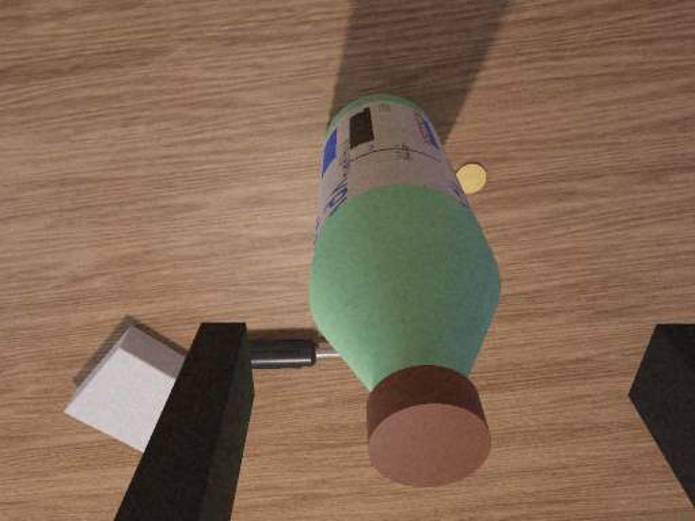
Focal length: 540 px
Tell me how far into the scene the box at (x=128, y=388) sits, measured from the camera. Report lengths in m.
0.374
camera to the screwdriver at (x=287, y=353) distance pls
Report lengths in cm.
36.7
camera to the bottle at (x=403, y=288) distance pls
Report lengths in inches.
6.0
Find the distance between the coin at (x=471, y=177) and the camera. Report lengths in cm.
31.9
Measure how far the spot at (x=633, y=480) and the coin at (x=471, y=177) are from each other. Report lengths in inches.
13.0
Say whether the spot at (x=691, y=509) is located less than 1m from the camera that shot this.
yep
